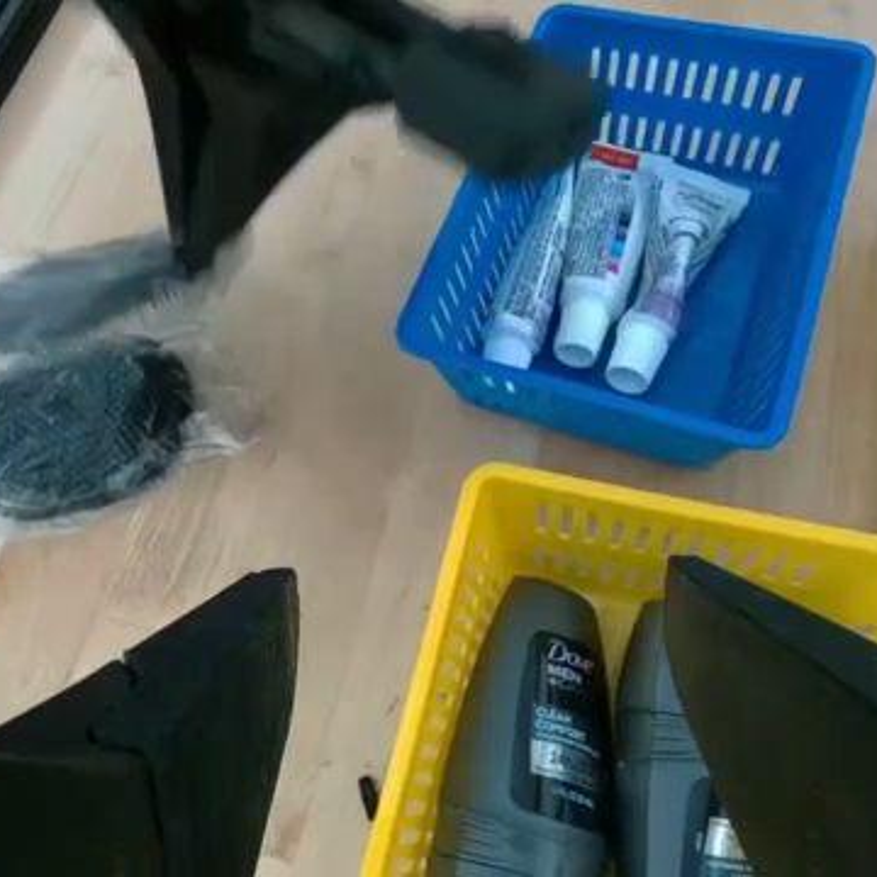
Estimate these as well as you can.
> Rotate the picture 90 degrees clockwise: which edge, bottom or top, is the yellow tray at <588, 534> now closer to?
bottom
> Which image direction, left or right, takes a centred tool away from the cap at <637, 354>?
left
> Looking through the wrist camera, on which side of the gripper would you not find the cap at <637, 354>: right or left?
left
